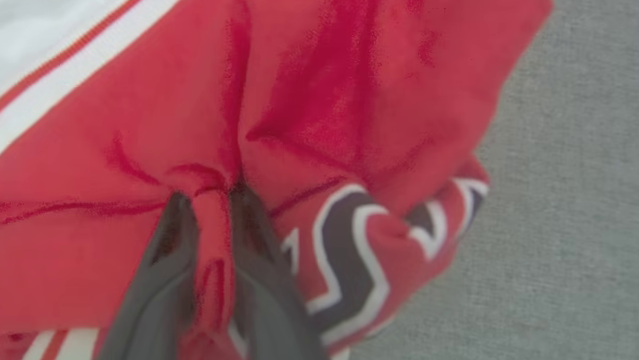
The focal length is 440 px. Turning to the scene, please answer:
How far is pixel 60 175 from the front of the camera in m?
0.112

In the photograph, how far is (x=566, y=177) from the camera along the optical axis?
189 millimetres

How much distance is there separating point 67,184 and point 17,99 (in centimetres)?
3.2

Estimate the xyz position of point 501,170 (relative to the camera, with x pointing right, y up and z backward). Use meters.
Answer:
(0.069, 0.004, -0.185)

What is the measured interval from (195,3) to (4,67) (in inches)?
2.50

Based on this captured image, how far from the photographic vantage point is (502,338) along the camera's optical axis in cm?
17.5

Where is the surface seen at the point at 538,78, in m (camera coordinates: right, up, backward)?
(0.087, 0.042, -0.195)

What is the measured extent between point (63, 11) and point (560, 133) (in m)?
0.189

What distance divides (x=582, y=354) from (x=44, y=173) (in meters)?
0.196

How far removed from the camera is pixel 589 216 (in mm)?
189

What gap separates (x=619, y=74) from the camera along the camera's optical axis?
202mm

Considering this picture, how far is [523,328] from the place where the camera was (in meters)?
0.177

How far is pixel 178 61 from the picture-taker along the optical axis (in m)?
0.115

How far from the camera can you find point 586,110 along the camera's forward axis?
0.196 metres

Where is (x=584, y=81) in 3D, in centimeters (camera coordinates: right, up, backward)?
(10.7, 4.1, -19.9)

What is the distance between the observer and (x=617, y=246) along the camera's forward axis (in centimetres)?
18.8

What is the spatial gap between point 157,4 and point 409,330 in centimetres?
14.1
